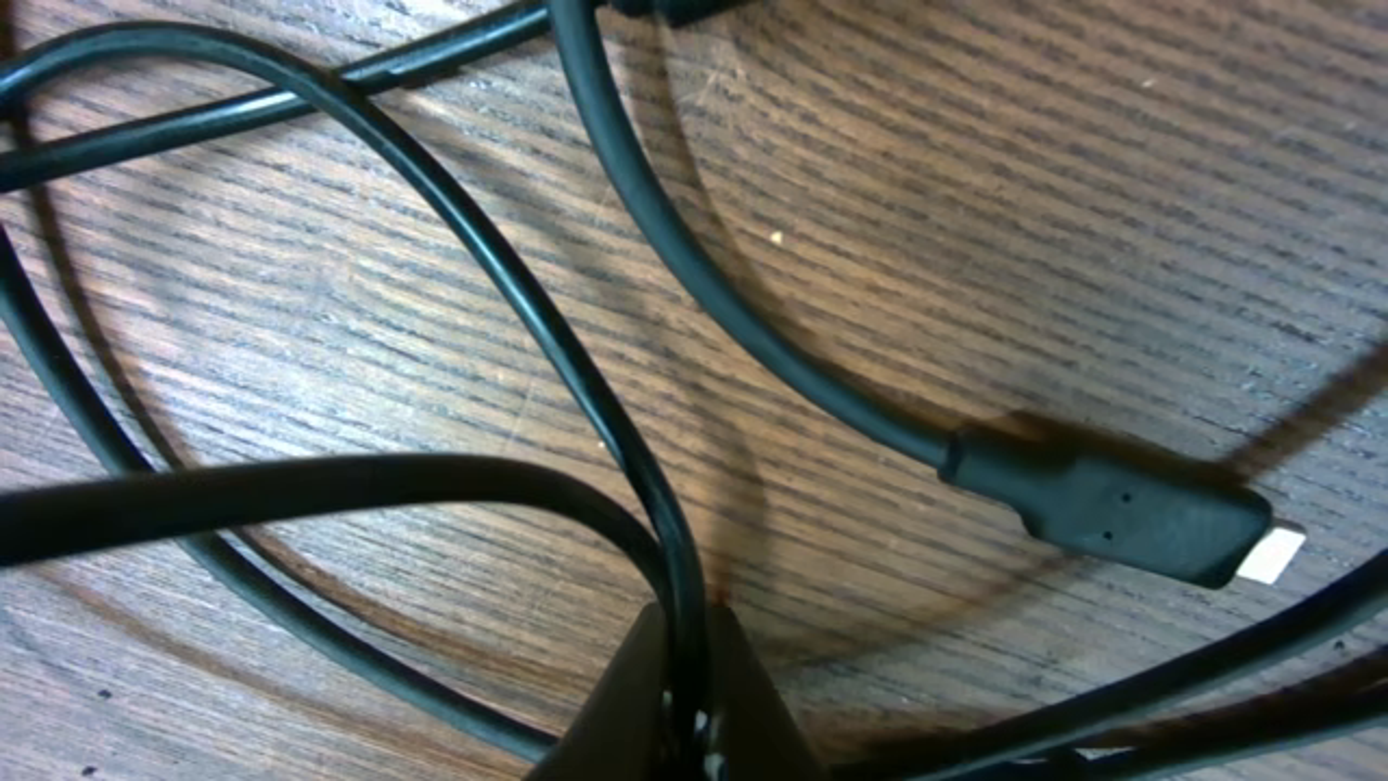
Q: Is the plug at (1120, 506) more than 1 inch in width? (yes/no)
A: No.
Q: Please tell me how long the plug at (1120, 506) is. (in inches) Number only.
A: 1.7
